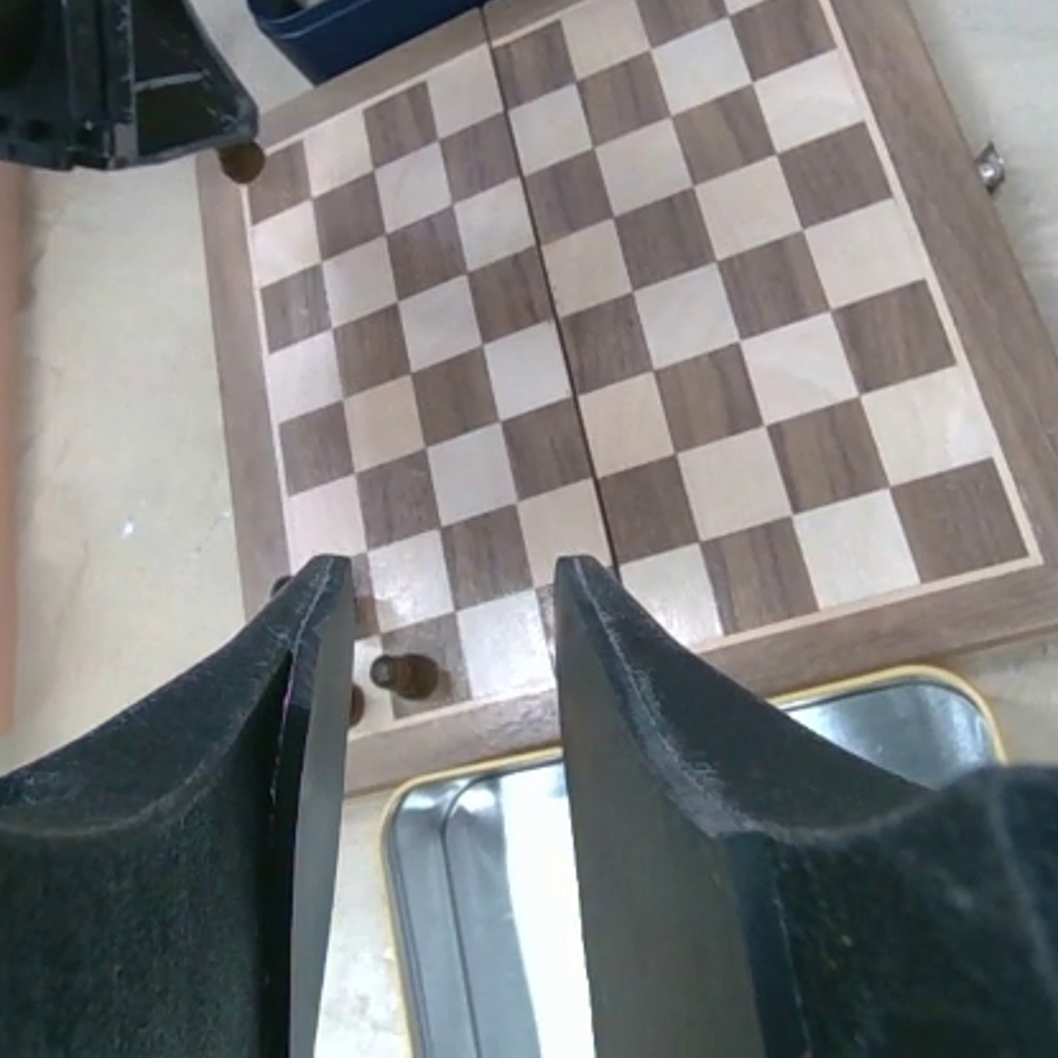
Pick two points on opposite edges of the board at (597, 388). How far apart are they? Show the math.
Actual size ≈ 28.4 cm
Edges: (240, 539), (995, 222)
Size in the image = sqrt((995 - 240)^2 + (539 - 222)^2) = 819 px
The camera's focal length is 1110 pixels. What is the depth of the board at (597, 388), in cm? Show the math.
Distance = focal length * actual size / size in the image = 1110 * 28.4 / 819 = 38.5 cm
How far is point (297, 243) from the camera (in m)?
0.453
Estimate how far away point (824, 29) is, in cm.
38.1
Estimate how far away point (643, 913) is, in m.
0.073
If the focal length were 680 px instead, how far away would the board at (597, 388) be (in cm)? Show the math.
Distance = focal length * actual size / size in the image = 680 * 28.4 / 819 = 23.6 cm
